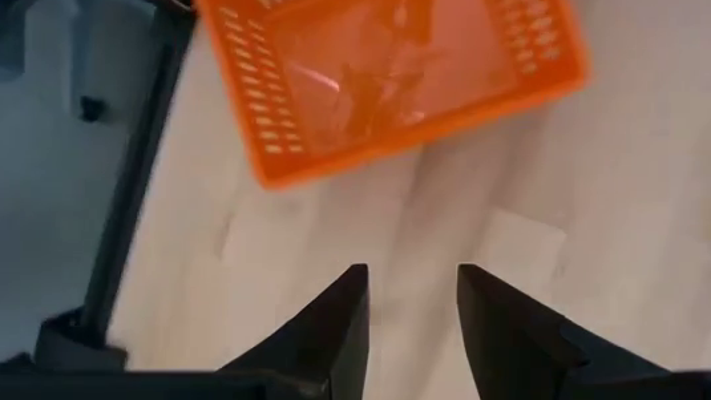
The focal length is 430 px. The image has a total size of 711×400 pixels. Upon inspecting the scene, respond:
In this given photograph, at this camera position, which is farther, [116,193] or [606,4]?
[116,193]

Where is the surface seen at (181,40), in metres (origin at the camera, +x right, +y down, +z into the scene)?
(-0.100, -0.092, 0.253)

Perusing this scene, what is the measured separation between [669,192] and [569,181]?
5.3 centimetres

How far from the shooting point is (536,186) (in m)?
0.231

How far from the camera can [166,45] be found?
25.5 cm

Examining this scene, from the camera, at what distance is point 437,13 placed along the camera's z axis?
0.232m

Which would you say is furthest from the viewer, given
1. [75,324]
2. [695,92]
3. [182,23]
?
[75,324]

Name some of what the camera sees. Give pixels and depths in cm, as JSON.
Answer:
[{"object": "orange basket", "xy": [382, 63], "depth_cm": 23.8}]

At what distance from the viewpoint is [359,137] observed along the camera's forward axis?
24.2 cm

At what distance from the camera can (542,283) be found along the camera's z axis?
0.769 ft

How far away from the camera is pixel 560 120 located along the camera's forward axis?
0.743ft

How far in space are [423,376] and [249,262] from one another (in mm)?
123

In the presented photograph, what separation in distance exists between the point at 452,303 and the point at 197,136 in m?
0.178

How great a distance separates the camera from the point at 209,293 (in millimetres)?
266

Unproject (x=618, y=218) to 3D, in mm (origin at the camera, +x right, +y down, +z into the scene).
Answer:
(144, 10, 226)

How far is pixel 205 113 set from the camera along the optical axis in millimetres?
256

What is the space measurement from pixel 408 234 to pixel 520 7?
0.429 feet

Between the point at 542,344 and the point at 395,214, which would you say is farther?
the point at 395,214
